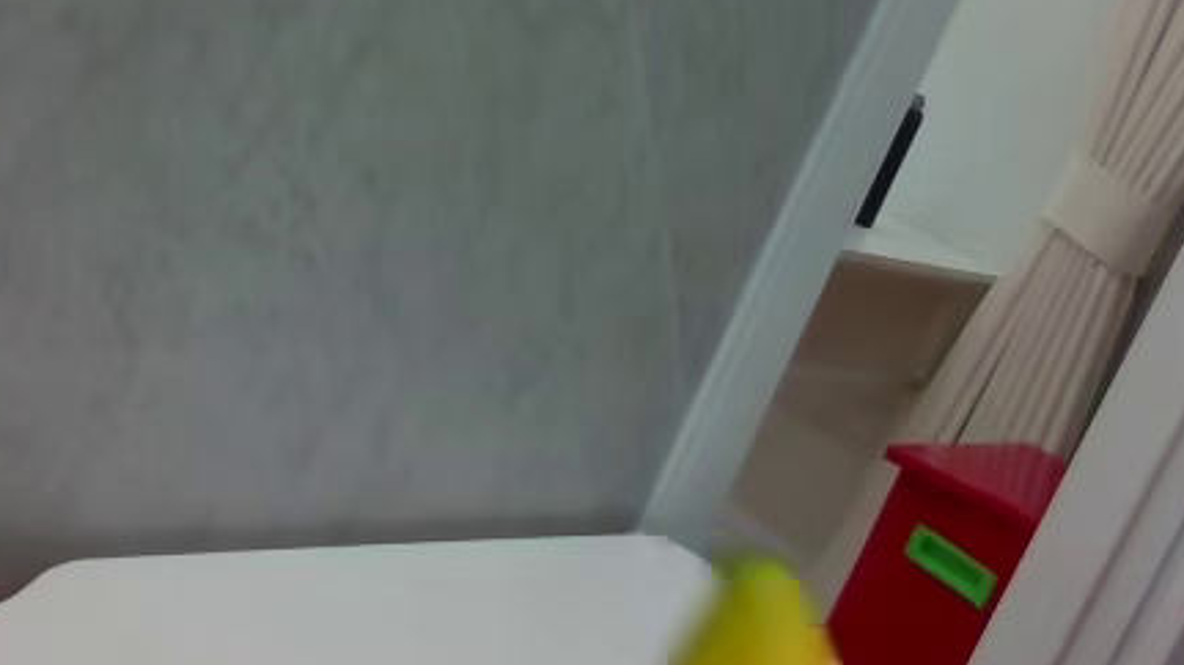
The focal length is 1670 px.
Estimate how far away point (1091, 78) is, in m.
2.042
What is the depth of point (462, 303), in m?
0.697
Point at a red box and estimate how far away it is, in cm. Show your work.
Pixel: (954, 564)
Opposite edges: (871, 532), (999, 596)
Size in the image = sqrt((999 - 871)^2 + (596 - 532)^2) = 143 px
Real size: about 14.1 cm
Distance = focal length * real size / size in the image = 1670 * 14.1 / 143 = 164.7 cm
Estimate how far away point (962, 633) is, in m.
1.663
